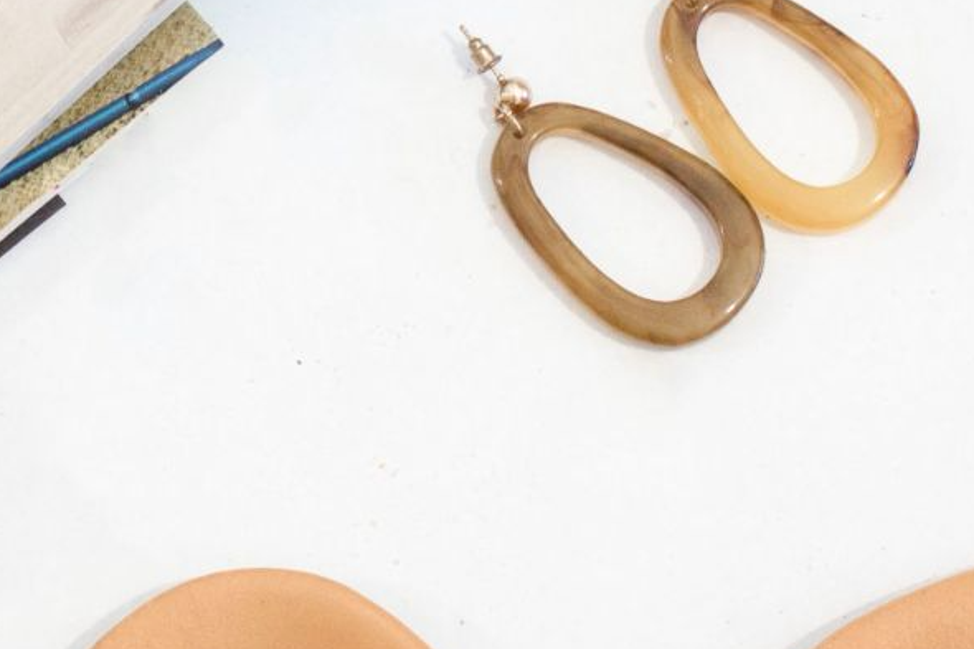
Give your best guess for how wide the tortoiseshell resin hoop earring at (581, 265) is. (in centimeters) 2.9 cm.
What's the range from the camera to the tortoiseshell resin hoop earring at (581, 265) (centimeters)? 49.0 cm.
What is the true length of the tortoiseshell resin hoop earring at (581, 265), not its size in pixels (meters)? 0.063 m.
